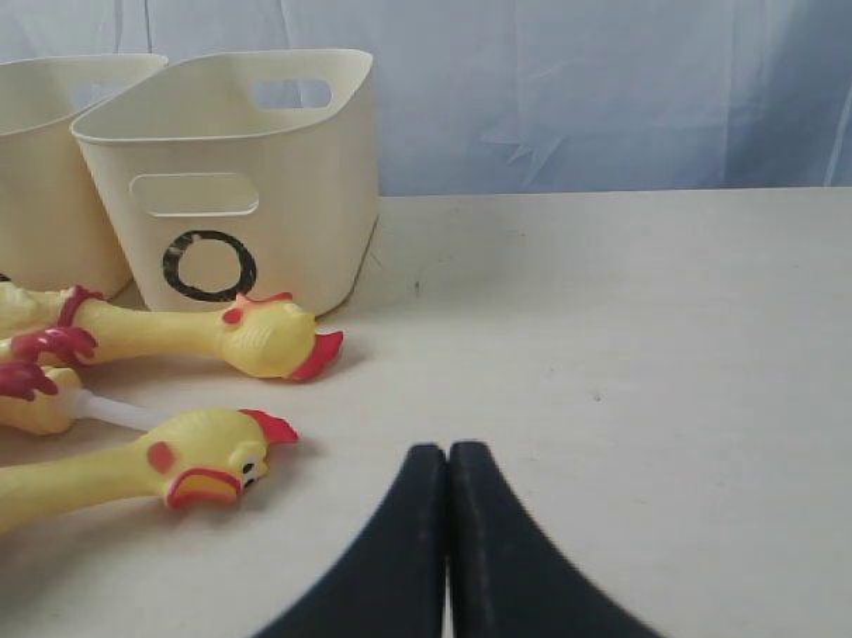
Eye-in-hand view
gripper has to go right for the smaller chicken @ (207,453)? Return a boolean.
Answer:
false
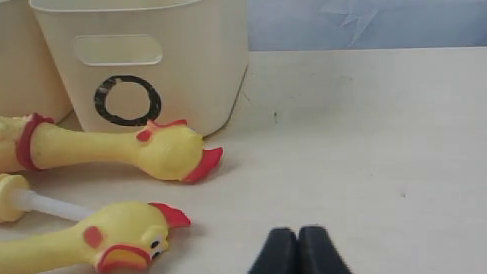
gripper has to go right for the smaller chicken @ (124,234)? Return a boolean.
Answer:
false
